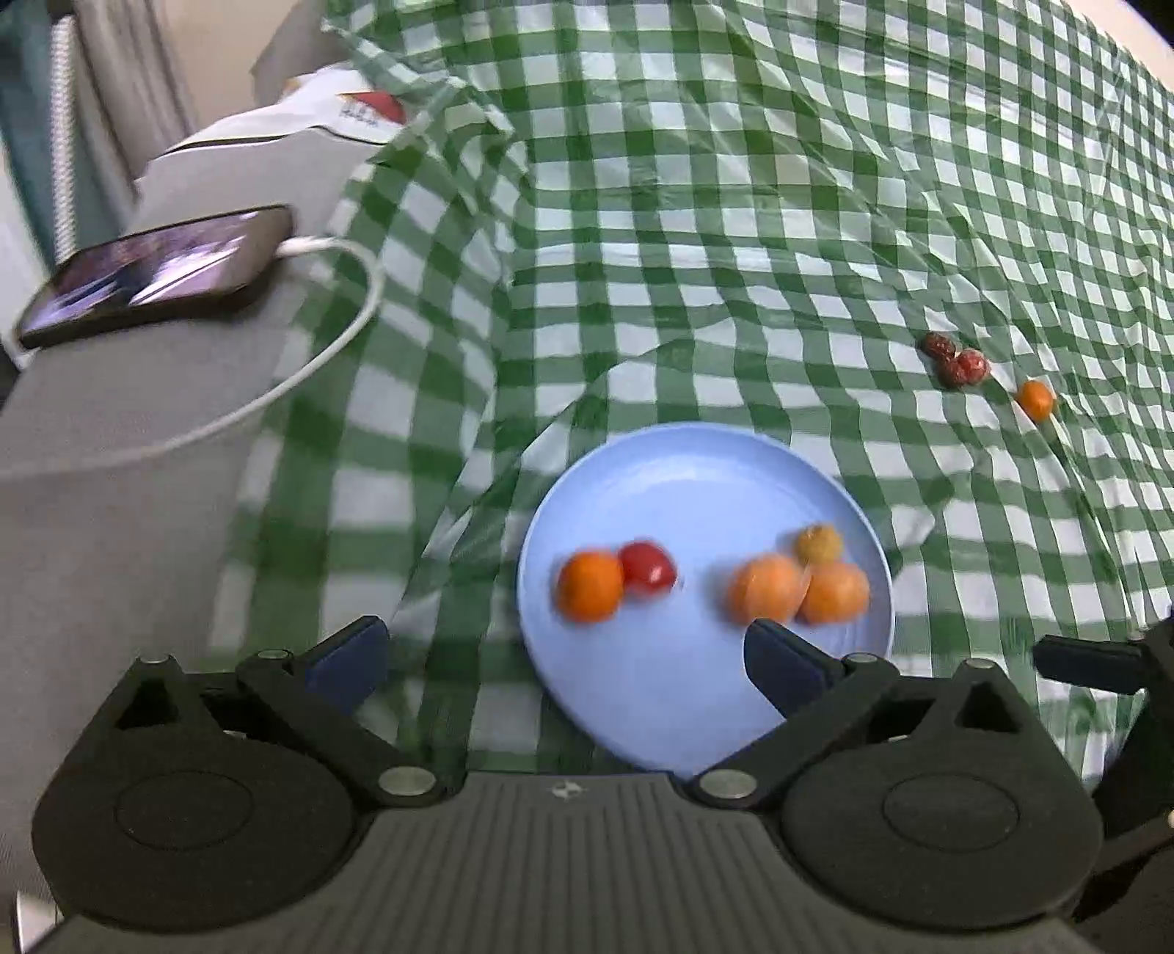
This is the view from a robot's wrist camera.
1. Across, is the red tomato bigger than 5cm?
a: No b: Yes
a
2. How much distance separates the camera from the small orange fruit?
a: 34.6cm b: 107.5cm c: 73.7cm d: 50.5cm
a
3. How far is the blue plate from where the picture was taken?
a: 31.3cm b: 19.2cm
a
